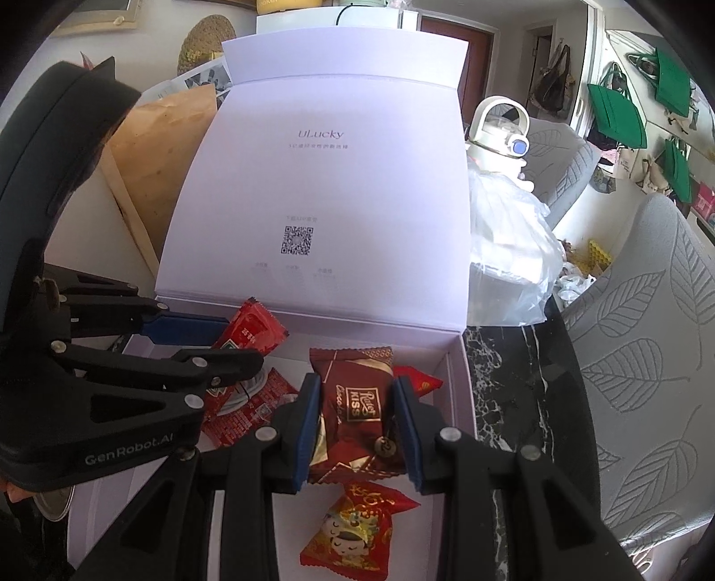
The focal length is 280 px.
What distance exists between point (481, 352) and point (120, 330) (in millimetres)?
263

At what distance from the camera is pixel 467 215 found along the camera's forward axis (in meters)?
0.17

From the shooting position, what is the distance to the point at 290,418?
0.09 meters

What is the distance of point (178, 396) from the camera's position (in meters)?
0.07

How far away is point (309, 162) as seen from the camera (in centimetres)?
17.3

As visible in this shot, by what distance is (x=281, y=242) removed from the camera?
16.8 centimetres

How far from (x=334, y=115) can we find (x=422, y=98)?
0.260 feet

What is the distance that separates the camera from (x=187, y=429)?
69mm

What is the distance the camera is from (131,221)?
0.18 metres

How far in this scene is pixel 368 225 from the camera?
16.7 centimetres

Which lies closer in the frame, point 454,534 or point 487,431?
point 454,534

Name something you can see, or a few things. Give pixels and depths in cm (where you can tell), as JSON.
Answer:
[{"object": "dark marble table", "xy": [505, 385], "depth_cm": 20.2}, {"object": "metal tin", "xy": [54, 505]}, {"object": "white plastic bag", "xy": [505, 242], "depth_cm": 16.9}, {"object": "brown chocolate packet", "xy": [355, 398], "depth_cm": 11.5}]

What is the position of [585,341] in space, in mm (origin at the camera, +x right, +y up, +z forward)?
(328, -45, 288)

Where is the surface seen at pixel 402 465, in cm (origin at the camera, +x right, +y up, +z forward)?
(1.8, -6.1, 9.4)

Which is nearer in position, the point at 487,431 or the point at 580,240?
the point at 487,431

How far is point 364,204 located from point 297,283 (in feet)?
0.22

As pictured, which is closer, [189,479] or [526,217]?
[189,479]

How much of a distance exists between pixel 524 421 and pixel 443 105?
0.27 m
